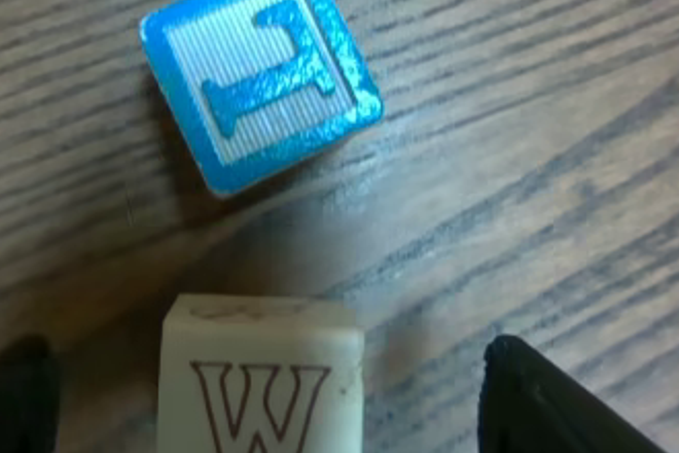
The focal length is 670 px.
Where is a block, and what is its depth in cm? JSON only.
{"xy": [260, 396], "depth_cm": 9.5}
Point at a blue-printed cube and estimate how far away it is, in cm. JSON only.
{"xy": [254, 56], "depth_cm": 10.1}
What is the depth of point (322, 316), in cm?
11.0
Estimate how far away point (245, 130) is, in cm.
10.0
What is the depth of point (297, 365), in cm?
9.6
